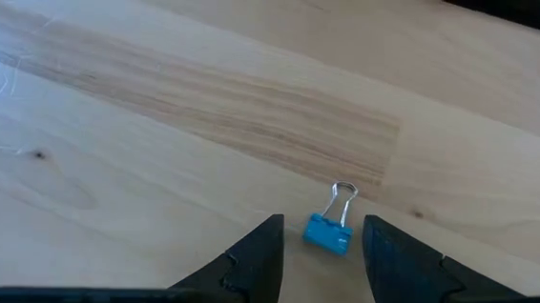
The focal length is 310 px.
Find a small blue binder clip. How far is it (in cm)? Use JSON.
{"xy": [327, 232], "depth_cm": 10.2}
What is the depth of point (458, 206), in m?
0.10
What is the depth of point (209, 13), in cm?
12.3
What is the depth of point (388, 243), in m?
0.08
